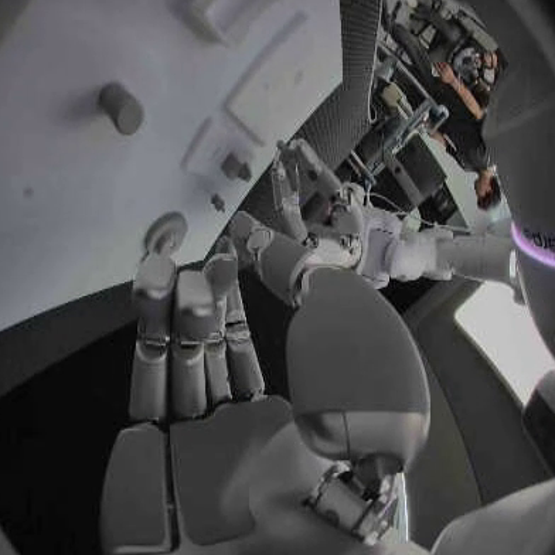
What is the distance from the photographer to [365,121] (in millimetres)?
490

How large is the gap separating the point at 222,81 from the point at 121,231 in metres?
0.158

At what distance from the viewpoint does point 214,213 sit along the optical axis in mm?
299

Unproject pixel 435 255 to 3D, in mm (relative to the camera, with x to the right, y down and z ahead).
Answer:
(418, -51, 408)

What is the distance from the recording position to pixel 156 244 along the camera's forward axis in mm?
208

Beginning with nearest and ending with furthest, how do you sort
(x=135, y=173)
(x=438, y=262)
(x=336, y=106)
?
1. (x=135, y=173)
2. (x=336, y=106)
3. (x=438, y=262)

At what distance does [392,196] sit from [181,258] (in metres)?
1.423

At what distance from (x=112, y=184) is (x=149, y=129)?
4.9 centimetres

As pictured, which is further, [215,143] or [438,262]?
[438,262]

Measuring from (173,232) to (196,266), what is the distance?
16.3 centimetres

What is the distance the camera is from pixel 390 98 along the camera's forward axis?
104.3 centimetres

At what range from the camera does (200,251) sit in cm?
35.7

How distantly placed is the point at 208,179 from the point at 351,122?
0.421m

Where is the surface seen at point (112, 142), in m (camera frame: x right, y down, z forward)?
(-0.119, -0.082, 0.094)

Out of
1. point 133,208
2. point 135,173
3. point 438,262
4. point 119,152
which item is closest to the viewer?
point 119,152

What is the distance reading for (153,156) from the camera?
5.40 inches

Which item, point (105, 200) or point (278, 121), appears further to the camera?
point (278, 121)

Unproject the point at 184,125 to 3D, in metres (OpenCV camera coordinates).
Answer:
(-0.082, -0.112, 0.140)

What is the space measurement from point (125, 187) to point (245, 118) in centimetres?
13.8

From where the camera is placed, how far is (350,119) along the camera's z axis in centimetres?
41.3

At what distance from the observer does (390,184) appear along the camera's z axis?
121.0 centimetres

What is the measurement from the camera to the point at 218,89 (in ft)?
0.451

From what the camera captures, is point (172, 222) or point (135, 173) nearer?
point (135, 173)
